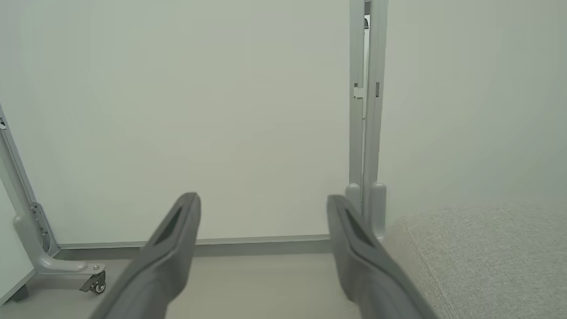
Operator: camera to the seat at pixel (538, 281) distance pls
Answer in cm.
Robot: 34.1 cm
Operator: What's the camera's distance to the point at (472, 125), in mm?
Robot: 830 mm
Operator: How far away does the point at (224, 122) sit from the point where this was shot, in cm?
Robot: 83.9 cm
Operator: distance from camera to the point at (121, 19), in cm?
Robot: 75.1 cm
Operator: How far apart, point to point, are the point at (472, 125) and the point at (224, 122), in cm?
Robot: 62.0 cm
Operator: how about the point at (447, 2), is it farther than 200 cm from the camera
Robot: nope
